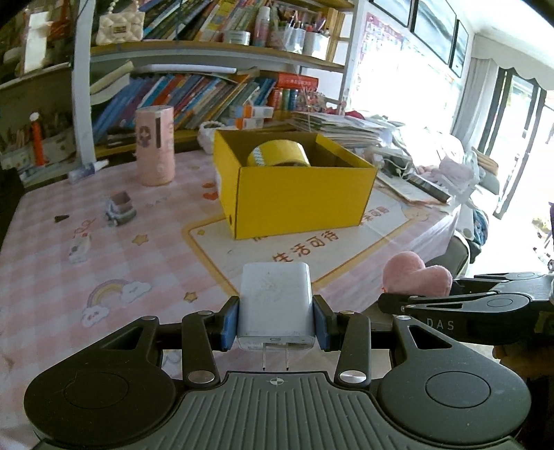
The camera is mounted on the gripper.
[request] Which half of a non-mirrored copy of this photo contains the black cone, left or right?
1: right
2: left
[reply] 2
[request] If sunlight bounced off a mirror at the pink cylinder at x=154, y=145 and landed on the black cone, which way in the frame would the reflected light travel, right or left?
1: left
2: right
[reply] 1
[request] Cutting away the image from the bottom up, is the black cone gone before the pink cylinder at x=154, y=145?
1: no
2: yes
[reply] 2
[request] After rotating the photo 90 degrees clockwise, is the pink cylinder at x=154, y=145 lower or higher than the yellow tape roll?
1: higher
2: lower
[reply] 1
